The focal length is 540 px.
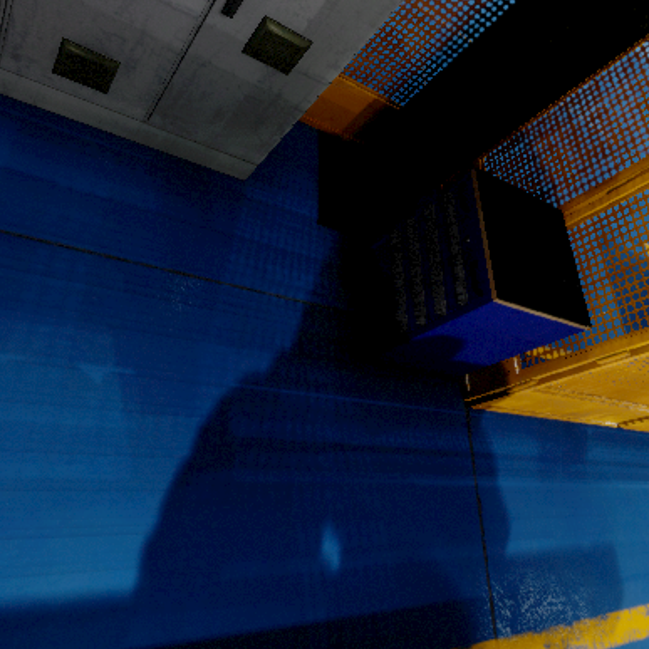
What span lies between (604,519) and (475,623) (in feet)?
5.57

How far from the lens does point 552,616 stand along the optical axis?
3736 millimetres

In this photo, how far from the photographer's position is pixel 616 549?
4.33 metres

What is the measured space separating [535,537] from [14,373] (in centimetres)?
338

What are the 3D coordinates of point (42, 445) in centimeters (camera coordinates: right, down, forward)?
(-115, 47, 251)

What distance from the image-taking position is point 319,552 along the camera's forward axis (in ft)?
9.86

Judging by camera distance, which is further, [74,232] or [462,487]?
[462,487]

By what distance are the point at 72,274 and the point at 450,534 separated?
8.63 ft

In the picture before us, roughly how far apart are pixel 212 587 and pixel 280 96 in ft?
7.79

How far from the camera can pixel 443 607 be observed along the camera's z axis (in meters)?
3.30

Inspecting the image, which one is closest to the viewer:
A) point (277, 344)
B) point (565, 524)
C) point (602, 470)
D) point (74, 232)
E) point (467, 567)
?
point (74, 232)

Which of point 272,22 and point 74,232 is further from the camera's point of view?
point 74,232

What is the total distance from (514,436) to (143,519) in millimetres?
2671

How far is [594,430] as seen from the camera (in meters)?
4.70

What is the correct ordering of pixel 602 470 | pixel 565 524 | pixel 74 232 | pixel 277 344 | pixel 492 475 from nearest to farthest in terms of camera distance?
pixel 74 232 → pixel 277 344 → pixel 492 475 → pixel 565 524 → pixel 602 470

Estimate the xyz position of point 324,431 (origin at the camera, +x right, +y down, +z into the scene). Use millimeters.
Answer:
(22, 593, 3238)

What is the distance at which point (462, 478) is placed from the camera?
3686mm

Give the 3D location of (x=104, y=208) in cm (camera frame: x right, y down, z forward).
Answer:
(-114, -63, 294)

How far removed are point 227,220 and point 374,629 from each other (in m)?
2.39

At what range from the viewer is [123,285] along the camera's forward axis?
2.87 metres

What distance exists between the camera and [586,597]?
3.96 meters

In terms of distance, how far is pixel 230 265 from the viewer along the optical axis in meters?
3.24

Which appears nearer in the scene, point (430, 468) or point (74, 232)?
point (74, 232)
